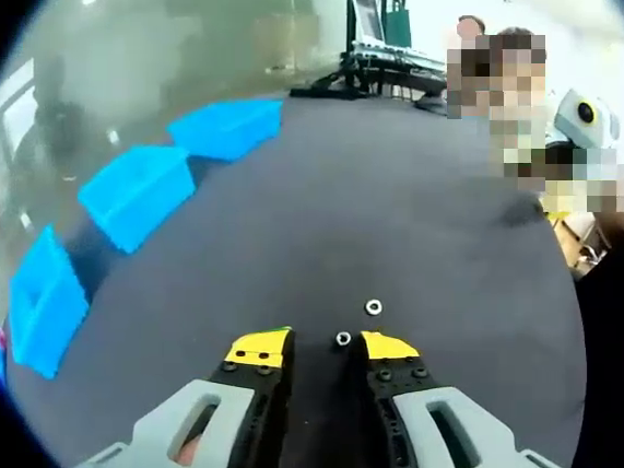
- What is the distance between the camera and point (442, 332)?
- 11.6 cm or so.
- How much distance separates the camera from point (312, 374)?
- The depth is 10.8 cm.
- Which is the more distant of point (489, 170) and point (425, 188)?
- Point (489, 170).
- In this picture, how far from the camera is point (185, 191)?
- Approximately 22.7 cm.
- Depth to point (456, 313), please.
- Around 12.4 cm.
